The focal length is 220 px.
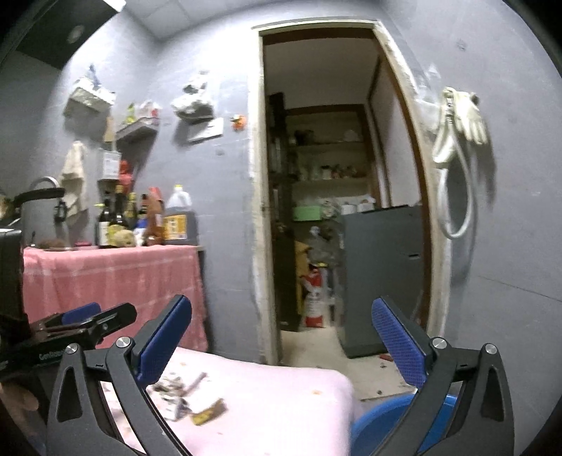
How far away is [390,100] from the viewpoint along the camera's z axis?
1230mm

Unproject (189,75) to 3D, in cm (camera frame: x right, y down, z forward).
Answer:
(-49.2, -87.7, 87.7)

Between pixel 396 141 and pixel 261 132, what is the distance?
3.700 feet

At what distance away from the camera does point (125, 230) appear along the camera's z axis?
25.72 inches

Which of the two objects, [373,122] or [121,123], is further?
[373,122]

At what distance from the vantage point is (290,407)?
0.245 metres

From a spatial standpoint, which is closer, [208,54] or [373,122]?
[208,54]

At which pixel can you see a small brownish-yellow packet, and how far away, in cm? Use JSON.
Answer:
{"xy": [208, 412], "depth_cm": 21.7}

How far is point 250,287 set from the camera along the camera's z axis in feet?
2.647

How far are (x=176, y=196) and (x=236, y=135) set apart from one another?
1.158 ft

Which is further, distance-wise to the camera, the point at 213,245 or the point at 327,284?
the point at 327,284

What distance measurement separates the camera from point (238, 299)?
2.662 feet

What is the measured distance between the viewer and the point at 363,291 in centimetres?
107.1

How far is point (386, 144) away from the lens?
156.5 centimetres

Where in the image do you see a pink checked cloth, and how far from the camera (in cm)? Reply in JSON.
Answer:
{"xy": [105, 281], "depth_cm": 35.7}

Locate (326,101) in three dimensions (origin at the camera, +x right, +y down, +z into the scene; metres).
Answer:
(0.495, -1.382, 1.910)

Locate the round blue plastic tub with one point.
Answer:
(379, 417)

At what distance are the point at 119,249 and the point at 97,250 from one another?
0.068m

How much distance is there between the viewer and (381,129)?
1616 millimetres

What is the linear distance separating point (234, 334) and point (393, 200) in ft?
5.277
